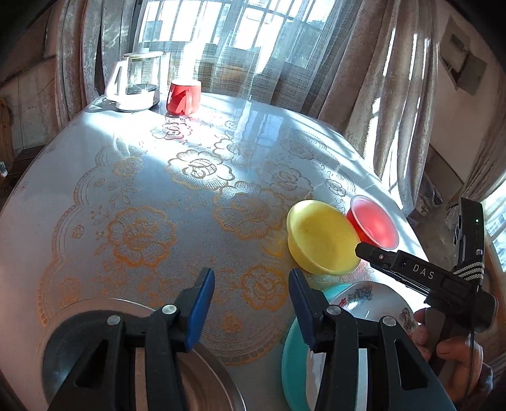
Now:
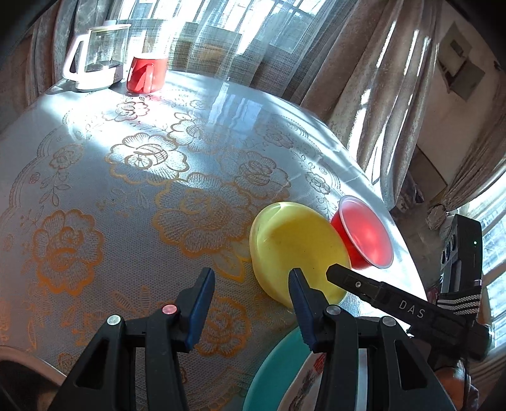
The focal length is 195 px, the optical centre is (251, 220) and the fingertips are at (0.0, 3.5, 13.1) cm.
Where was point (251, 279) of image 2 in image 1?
[288, 256]
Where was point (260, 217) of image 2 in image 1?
[291, 212]
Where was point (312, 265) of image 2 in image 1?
[332, 248]
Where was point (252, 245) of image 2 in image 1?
[287, 232]
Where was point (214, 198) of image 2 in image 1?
[256, 199]
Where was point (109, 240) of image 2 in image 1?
[180, 228]
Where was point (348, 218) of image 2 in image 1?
[359, 213]
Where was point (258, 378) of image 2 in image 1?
[291, 335]
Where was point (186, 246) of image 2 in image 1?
[240, 232]
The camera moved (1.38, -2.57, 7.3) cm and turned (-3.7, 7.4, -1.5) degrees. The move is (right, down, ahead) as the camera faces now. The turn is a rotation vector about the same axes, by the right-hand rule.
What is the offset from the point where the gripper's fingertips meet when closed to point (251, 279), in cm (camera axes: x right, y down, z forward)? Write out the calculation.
Match in image 1: (288, 256)
Lens distortion: small
With the camera's turn undone = (288, 256) rotated by (3.7, -7.4, 1.5) degrees = (261, 243)
Parallax in y = 243 - 279 = -36 px
Pixels from centre = 243 - 220 = 23 px
Depth = (focal length * move down - pixels from centre * move ahead) / parallax = (195 * (-2.57) - 23 * 7.3) / (-36) = (-501.15 - 167.9) / (-36) = -669.05 / (-36) = 18.6 cm
Right of the camera ≈ 0.0 cm
Down from the camera ≈ 5.8 cm
From the fingertips = (right, down, depth) - fingertips = (0.0, 5.8, 18.6) - (0.0, 3.5, 13.1) = (0.0, 2.3, 5.5) cm
Would the fingertips close on that exact spot? no
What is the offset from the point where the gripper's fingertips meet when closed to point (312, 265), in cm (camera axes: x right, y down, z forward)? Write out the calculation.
Match in image 1: (332, 248)
Lens distortion: small
With the camera's turn undone = (332, 248) rotated by (3.7, -7.4, 1.5) degrees = (303, 236)
Parallax in y = 236 - 265 = -29 px
Pixels from centre = 236 - 220 = 16 px
Depth = (focal length * move down - pixels from centre * move ahead) / parallax = (195 * (-2.57) - 16 * 7.3) / (-29) = (-501.15 - 116.8) / (-29) = -617.95 / (-29) = 21.3 cm
Right of the camera ≈ 7.0 cm
Down from the camera ≈ 5.1 cm
From the fingertips = (right, down, depth) - fingertips = (7.0, 5.1, 21.3) - (0.0, 3.5, 13.1) = (7.0, 1.6, 8.2) cm
Would the fingertips close on that exact spot? no
